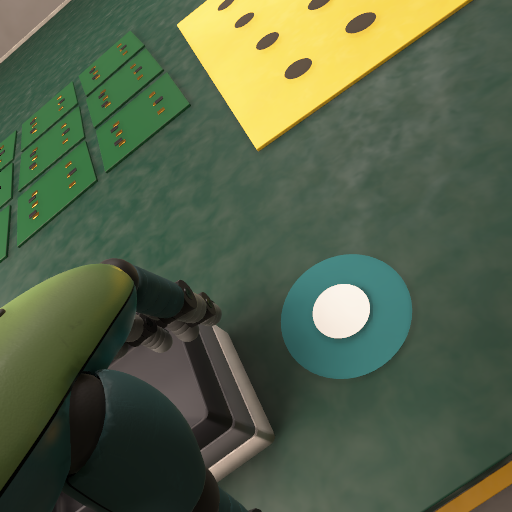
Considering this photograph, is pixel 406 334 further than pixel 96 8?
No

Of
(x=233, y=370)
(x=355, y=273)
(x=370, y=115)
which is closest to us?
(x=233, y=370)

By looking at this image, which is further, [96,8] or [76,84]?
[96,8]

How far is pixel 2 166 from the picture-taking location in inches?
54.01

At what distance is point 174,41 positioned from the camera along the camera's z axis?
1211 millimetres

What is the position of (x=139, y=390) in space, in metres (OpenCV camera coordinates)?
(-0.029, 0.034, 0.096)

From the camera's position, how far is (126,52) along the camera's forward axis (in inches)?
53.42

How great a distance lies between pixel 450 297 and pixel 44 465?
420 mm

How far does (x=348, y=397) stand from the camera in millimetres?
407

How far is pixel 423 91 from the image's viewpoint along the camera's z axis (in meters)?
0.584

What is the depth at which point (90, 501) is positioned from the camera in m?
0.088

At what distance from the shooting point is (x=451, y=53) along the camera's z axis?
0.597 m

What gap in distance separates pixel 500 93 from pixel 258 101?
42.8cm

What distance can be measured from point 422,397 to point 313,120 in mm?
487

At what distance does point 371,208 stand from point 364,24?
441 millimetres

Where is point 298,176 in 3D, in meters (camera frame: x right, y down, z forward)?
(0.069, -0.129, 0.620)

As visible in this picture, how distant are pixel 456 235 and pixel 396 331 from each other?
134mm

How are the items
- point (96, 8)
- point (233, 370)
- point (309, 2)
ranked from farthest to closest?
point (96, 8), point (309, 2), point (233, 370)

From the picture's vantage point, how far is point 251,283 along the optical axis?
55.2 centimetres

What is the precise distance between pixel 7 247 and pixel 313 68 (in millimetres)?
878

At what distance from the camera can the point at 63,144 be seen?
119.0 cm

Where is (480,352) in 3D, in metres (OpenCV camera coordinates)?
(0.217, 0.093, 0.370)

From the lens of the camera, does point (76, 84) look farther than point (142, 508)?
Yes
